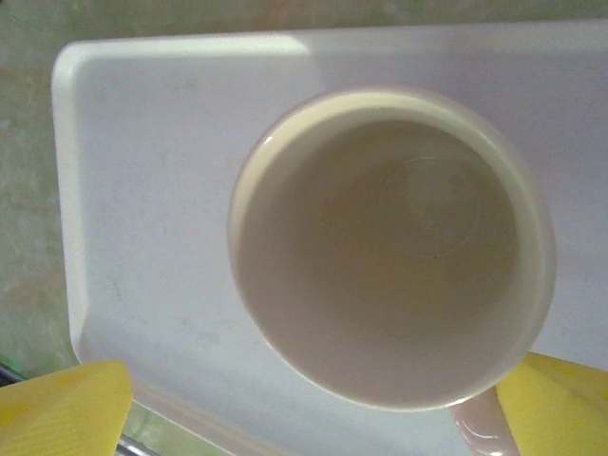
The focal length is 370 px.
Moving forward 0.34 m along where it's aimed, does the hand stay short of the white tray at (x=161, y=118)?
No.
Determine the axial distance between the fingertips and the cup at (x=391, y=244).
0.098 m.
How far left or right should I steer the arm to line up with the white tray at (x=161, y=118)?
Left 0.098 m.
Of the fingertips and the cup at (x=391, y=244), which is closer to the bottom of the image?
The fingertips.
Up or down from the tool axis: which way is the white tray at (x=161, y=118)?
Up.
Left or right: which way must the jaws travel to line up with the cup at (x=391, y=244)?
Right.
